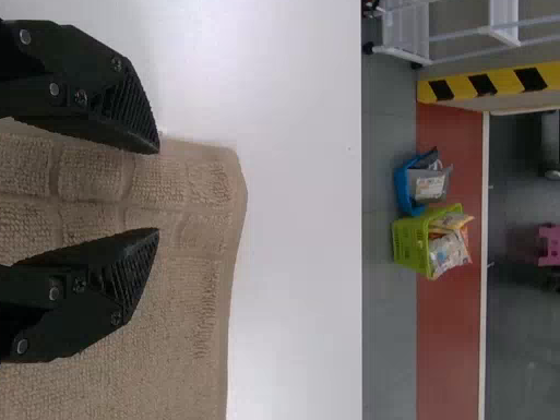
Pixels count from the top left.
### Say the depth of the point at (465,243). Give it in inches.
69.4 inches

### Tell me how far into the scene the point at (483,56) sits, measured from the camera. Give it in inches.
67.2 inches

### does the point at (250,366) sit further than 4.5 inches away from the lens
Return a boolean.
true

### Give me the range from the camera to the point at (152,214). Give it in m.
0.225 metres

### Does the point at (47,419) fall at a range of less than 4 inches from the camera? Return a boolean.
false

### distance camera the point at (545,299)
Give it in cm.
379.6 centimetres

